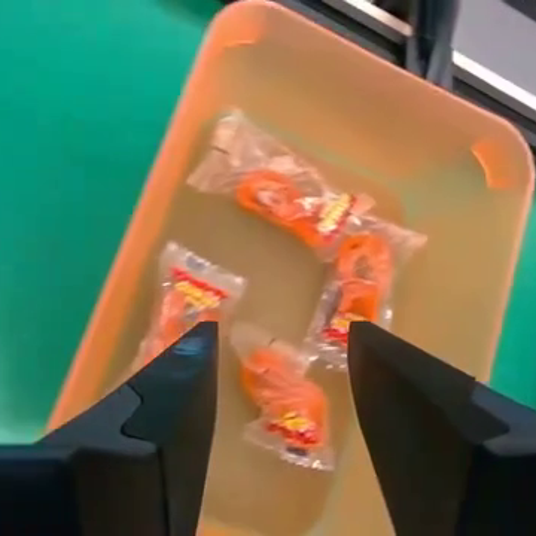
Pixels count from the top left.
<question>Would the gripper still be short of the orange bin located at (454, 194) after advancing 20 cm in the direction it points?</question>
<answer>No</answer>
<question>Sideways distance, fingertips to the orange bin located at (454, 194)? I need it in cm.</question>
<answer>Right 7.8 cm</answer>
